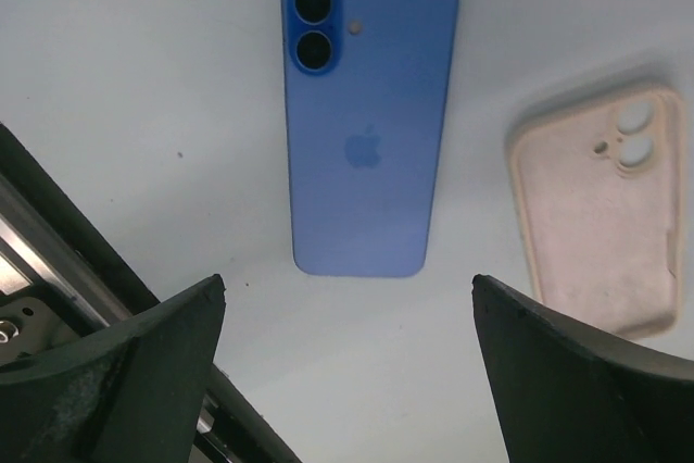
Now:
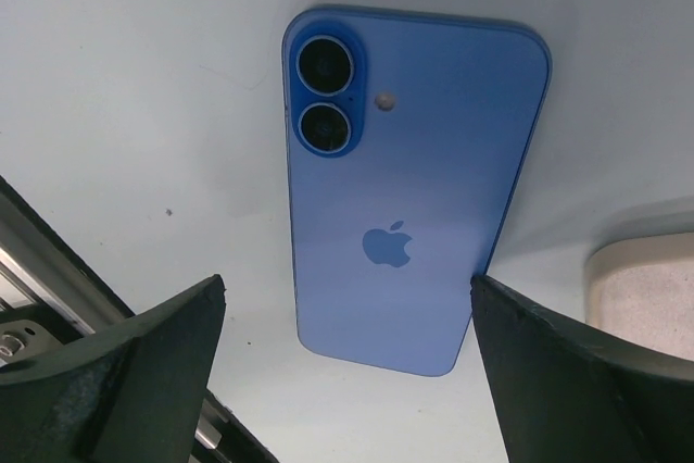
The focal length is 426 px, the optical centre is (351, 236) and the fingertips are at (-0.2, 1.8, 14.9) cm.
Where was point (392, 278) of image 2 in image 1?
[368, 179]
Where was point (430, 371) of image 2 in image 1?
[405, 270]
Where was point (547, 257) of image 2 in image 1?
[478, 144]
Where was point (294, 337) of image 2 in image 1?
[290, 263]
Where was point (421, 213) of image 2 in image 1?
[386, 116]
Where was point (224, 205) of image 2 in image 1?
[229, 140]
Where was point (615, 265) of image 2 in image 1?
[523, 143]
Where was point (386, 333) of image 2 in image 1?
[367, 235]
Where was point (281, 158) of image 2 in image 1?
[277, 85]
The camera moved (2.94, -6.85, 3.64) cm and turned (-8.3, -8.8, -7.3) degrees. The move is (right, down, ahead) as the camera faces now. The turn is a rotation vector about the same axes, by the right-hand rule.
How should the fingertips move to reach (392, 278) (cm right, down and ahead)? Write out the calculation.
Match in image 1: (368, 179)
Lens distortion: small
With the camera's turn undone = (368, 179) rotated by (8.3, 8.8, 7.3) degrees = (448, 120)
Disparity in y = 120 - 278 = -158 px
Pixels from centre = 120 - 236 = -116 px
Depth = (focal length * move down - pixels from centre * move ahead) / disparity = (426 * (-6.85) - (-116) * 3.64) / (-158) = (-2918.1 - (-422.24)) / (-158) = -2495.86 / (-158) = 15.8 cm
Right of the camera = (x - centre x) * depth / focal length = (392 - 351) * 15.8 / 426 = 1.5 cm
Down from the camera = (y - centre y) * depth / focal length = (278 - 236) * 15.8 / 426 = 1.6 cm
Offset = (right, down, depth) - fingertips = (1.5, 1.6, 15.8) - (-0.2, 1.8, 14.9) = (1.7, -0.2, 0.9) cm
Between the fingers? maybe
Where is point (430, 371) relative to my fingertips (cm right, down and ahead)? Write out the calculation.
Match in image 1: (405, 270)
Lens distortion: small
With the camera's turn undone = (405, 270) rotated by (8.3, 8.8, 7.3) degrees = (472, 219)
Disparity in y = 219 - 371 = -152 px
Pixels from centre = 219 - 236 = -17 px
Depth = (focal length * move down - pixels from centre * move ahead) / disparity = (426 * (-6.85) - (-17) * 3.64) / (-152) = (-2918.1 - (-61.88)) / (-152) = -2856.22 / (-152) = 18.8 cm
Right of the camera = (x - centre x) * depth / focal length = (430 - 351) * 18.8 / 426 = 3.5 cm
Down from the camera = (y - centre y) * depth / focal length = (371 - 236) * 18.8 / 426 = 6.0 cm
Offset = (right, down, depth) - fingertips = (3.5, 6.0, 18.8) - (-0.2, 1.8, 14.9) = (3.7, 4.2, 3.9) cm
Between the fingers? no
